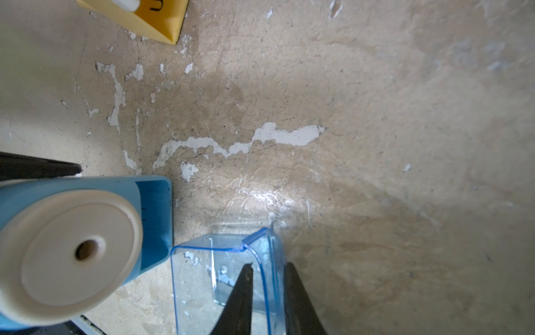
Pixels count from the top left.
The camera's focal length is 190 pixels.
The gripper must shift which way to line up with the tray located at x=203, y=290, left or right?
left
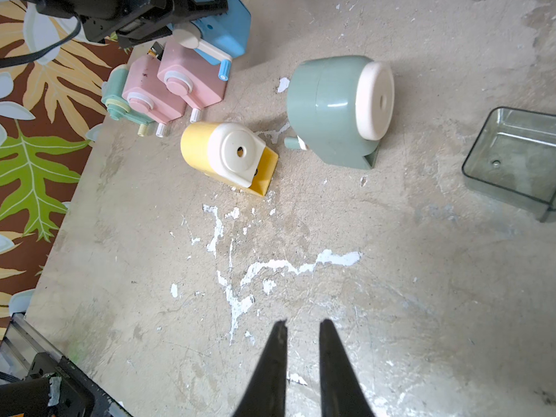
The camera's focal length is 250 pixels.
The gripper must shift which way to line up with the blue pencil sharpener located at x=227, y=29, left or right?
left
